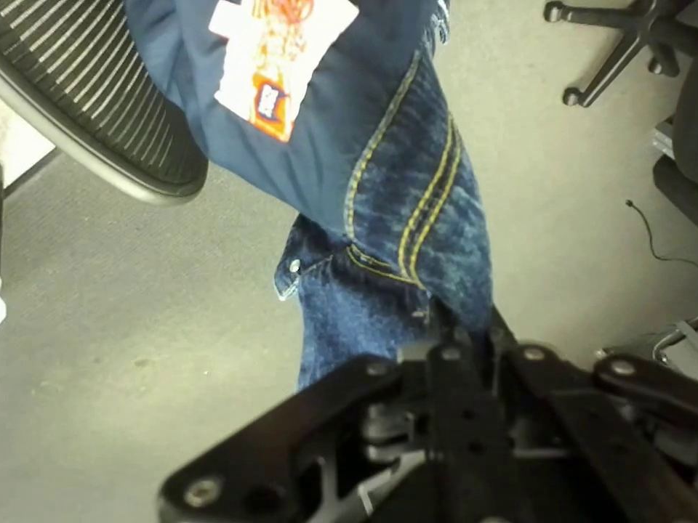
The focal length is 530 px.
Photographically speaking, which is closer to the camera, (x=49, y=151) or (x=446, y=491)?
(x=446, y=491)

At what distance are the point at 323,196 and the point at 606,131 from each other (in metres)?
2.196

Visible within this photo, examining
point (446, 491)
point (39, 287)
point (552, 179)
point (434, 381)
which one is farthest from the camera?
point (552, 179)

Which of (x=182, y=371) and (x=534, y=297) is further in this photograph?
(x=534, y=297)

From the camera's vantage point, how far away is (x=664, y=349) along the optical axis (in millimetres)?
3464

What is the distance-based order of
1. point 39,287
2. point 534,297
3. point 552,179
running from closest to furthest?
point 39,287 < point 552,179 < point 534,297

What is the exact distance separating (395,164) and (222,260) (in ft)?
5.938

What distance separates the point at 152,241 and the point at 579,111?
156.9 cm

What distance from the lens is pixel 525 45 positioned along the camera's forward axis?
5.503 ft

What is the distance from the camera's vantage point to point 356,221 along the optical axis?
14.9 cm

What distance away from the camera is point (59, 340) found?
189.5 centimetres

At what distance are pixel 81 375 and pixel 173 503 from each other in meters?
2.226

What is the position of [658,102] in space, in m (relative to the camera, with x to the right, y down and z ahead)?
(1.178, -0.608, 2.012)

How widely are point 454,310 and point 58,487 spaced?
2871 mm

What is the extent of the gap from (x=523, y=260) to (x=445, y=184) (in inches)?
95.67

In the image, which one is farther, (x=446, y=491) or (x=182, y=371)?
(x=182, y=371)

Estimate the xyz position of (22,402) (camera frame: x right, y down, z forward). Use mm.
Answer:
(-1229, 531, 2037)

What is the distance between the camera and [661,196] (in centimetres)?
241.9

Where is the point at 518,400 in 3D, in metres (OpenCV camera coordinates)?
(0.038, 0.032, 0.120)

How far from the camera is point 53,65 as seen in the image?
1.475ft

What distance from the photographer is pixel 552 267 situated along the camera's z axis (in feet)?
8.355

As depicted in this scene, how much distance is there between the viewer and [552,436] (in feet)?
0.327

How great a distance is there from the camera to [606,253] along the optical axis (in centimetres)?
260.6
